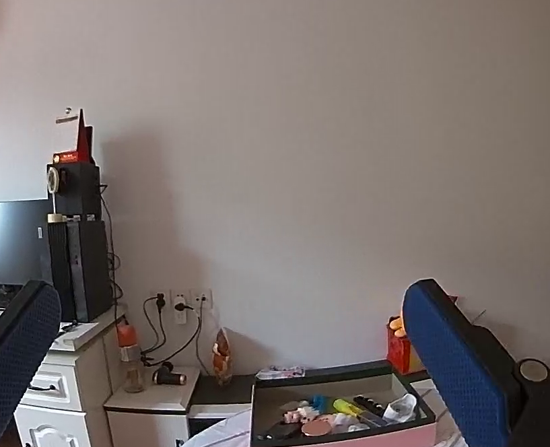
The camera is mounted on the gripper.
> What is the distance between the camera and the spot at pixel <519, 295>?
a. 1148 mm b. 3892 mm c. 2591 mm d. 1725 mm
d
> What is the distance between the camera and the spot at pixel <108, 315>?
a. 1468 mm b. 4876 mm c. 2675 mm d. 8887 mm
a
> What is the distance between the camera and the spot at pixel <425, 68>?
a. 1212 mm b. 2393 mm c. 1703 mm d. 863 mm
c
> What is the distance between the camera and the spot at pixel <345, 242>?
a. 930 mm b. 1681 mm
b
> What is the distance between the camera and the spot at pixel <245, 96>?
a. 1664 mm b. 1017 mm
a
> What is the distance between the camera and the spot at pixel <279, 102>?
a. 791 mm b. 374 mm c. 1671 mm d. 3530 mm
c
